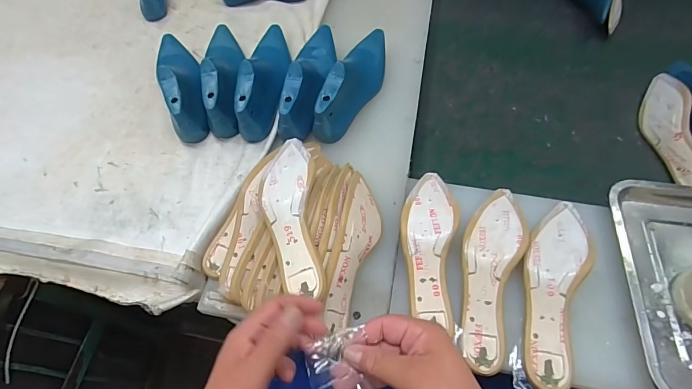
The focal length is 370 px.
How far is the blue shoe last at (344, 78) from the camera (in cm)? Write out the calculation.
Edge pixels: (384, 42), (312, 134)
True span ≈ 19.8 cm
Span in the image = √((384 - 312)² + (134 - 42)²) = 117 px
Distance from the camera = focal length × true span / span in the image = 370 × 19.8 / 117 = 62.6 cm
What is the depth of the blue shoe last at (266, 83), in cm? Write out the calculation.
Edge pixels: (277, 25), (244, 140)
True span ≈ 20.7 cm
Span in the image = √((277 - 244)² + (140 - 25)²) = 120 px
Distance from the camera = focal length × true span / span in the image = 370 × 20.7 / 120 = 63.8 cm
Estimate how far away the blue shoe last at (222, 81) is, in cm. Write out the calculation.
Edge pixels: (225, 25), (216, 137)
True span ≈ 19.4 cm
Span in the image = √((225 - 216)² + (137 - 25)²) = 112 px
Distance from the camera = focal length × true span / span in the image = 370 × 19.4 / 112 = 64.1 cm
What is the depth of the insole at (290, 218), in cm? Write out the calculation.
Edge pixels: (288, 140), (301, 295)
True span ≈ 19.7 cm
Span in the image = √((301 - 288)² + (295 - 140)²) = 156 px
Distance from the camera = focal length × true span / span in the image = 370 × 19.7 / 156 = 46.7 cm
